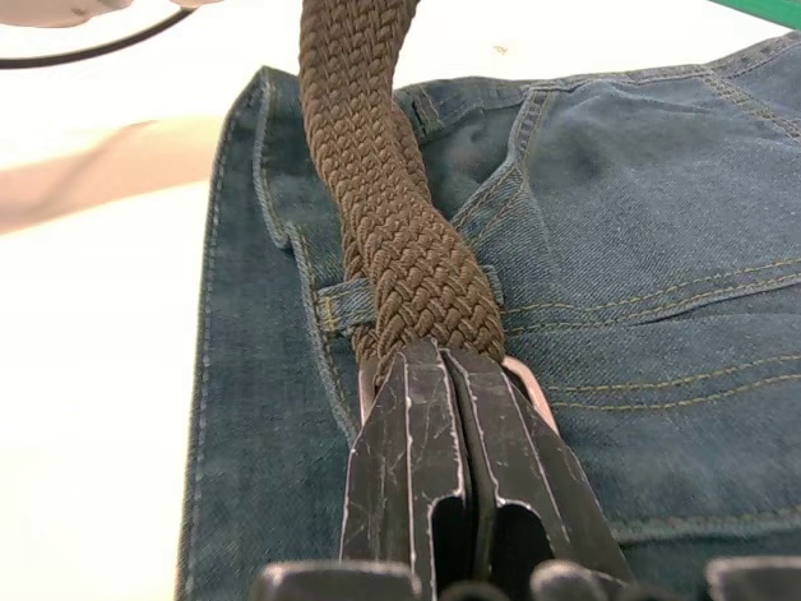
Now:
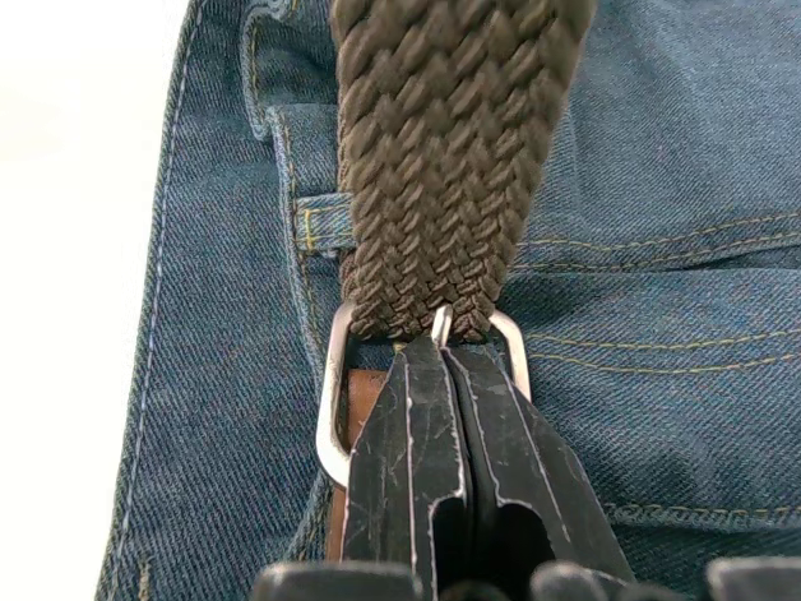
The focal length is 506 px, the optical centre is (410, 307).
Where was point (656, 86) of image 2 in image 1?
[607, 182]
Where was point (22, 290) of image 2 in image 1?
[80, 390]
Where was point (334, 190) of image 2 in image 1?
[348, 279]
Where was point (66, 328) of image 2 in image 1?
[120, 420]
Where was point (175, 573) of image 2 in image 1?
out of view
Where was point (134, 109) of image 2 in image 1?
[173, 236]
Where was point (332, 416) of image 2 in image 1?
hidden
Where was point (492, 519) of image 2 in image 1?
on the gripper
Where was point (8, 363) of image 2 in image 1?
[68, 454]
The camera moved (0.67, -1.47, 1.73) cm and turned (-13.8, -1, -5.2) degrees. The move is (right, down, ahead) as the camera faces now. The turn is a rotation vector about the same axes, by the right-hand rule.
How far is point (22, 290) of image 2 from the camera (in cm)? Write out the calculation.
In image 1: (80, 390)
Lens distortion: small
With the camera's turn undone = (80, 390) rotated by (13.8, 1, 5.2) degrees = (93, 238)
Disparity in x = 93 - 22 = 71 px
Pixels from centre = 93 - 410 = -317 px
Depth = (focal length · move right - pixels from centre · move ahead) / disparity = (506 · 0.67 - (-317) · 1.73) / 71 = (339.02 - (-548.41)) / 71 = 887.43 / 71 = 12.5 cm
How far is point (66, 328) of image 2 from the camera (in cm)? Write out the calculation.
In image 1: (120, 420)
Lens distortion: small
With the camera's turn undone = (120, 420) rotated by (13.8, 1, 5.2) degrees = (133, 271)
Disparity in x = 133 - 66 = 67 px
Pixels from centre = 133 - 410 = -277 px
Depth = (focal length · move right - pixels from centre · move ahead) / disparity = (506 · 0.67 - (-277) · 1.73) / 67 = (339.02 - (-479.21)) / 67 = 818.23 / 67 = 12.2 cm
